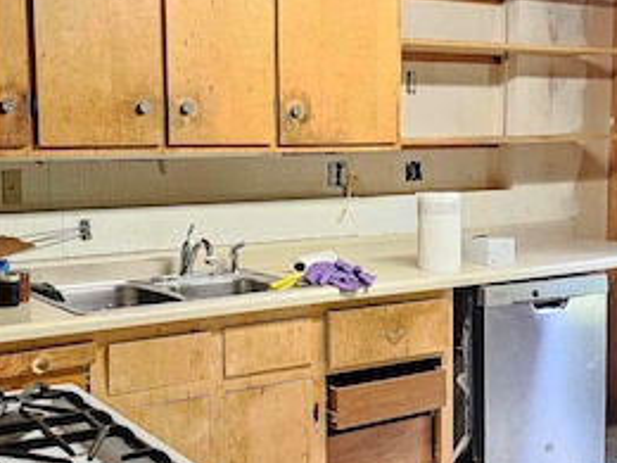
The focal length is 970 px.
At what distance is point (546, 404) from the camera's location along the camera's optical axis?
3.70 m

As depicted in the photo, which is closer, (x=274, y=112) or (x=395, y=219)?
(x=274, y=112)

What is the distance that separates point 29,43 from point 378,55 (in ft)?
4.27

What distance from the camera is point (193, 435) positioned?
117 inches

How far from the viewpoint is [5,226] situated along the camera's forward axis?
3329mm

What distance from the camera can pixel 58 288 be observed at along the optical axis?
311 centimetres

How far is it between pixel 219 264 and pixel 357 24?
40.2 inches

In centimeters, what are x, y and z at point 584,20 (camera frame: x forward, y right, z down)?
(463, 133, -101)

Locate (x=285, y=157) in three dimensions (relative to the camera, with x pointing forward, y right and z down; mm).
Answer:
(3908, -88, -295)

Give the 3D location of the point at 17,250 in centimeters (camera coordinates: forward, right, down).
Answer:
(267, -79, 5)

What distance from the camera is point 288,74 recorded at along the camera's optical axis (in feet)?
11.4

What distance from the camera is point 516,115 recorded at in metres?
4.48

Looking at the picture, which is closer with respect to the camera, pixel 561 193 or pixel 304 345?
pixel 304 345

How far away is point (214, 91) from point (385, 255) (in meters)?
0.99

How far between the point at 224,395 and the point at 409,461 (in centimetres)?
82

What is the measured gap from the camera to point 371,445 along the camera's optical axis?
336cm

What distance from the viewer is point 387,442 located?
3.40m

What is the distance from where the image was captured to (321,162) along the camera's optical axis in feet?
13.1

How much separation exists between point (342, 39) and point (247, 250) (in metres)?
0.88

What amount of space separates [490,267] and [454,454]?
0.70m
